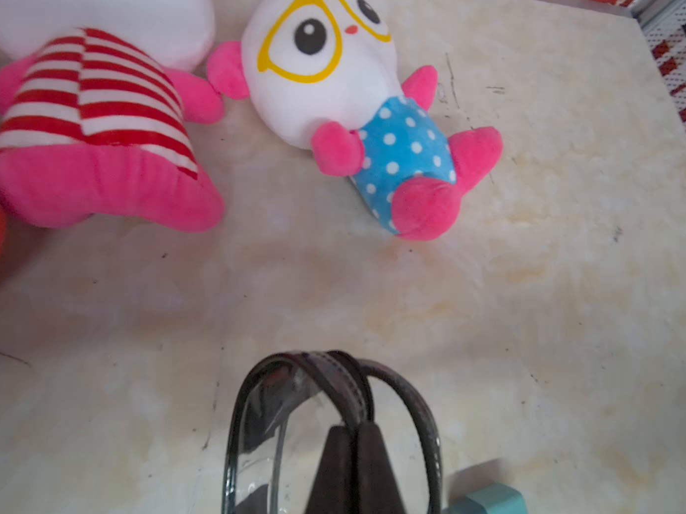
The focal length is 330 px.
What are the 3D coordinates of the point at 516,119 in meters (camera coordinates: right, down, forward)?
(0.189, -0.140, 0.358)

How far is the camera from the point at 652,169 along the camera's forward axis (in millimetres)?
400

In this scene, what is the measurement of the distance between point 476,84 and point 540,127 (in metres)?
0.086

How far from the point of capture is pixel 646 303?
0.338 meters

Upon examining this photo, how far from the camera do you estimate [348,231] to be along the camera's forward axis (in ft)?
0.886

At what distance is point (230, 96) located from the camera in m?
0.232

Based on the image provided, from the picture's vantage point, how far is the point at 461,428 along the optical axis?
251 mm

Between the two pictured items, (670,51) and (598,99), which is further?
(670,51)

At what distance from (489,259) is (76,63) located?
0.309 m

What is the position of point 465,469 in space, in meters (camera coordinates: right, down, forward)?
(0.090, 0.146, 0.244)

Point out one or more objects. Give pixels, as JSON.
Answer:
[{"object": "black case", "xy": [261, 475]}]

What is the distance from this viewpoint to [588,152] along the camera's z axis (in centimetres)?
37.7

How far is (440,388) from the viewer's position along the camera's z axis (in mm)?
255

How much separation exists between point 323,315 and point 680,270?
412mm

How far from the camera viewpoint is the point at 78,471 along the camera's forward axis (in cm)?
18.8

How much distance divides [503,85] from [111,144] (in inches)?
14.86

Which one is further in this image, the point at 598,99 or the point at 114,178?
the point at 598,99

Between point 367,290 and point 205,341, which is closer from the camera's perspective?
point 205,341
